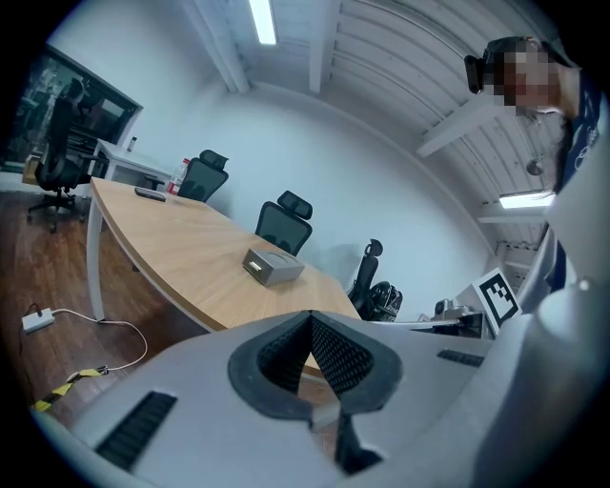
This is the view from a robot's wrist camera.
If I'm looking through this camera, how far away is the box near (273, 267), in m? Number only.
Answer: 0.40
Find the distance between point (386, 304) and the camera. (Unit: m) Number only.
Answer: 1.28
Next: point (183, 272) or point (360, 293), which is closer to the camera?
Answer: point (183, 272)
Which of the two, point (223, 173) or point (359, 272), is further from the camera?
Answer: point (359, 272)
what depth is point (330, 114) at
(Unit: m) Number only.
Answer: 1.60
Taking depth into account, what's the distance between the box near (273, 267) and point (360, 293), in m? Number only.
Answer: 1.23
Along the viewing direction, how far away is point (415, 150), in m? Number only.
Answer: 1.53
